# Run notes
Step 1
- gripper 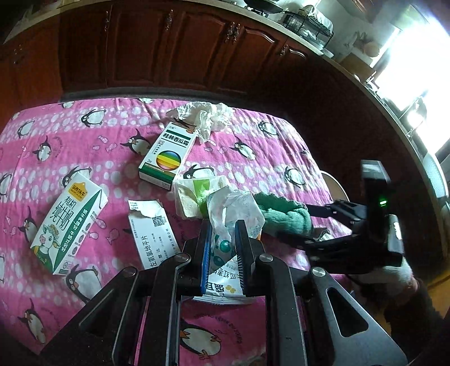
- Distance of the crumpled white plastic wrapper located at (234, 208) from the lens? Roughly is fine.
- about 14 centimetres
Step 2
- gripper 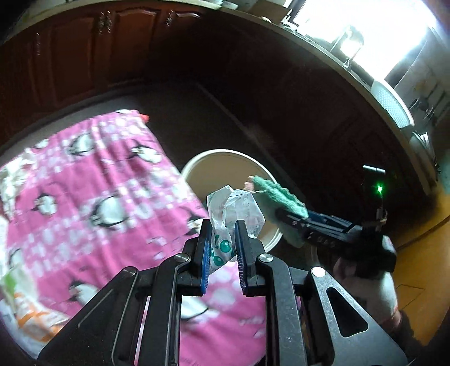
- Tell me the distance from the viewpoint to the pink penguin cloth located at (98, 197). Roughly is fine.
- about 19 centimetres
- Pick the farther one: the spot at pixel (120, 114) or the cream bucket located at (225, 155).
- the cream bucket located at (225, 155)
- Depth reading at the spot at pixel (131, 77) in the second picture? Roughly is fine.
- about 94 centimetres
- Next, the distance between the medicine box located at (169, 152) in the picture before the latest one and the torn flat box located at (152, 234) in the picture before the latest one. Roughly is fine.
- about 11 centimetres
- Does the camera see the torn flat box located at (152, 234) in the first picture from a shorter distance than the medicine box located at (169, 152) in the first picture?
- yes
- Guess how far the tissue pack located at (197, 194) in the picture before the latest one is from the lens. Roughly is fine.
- about 22 centimetres
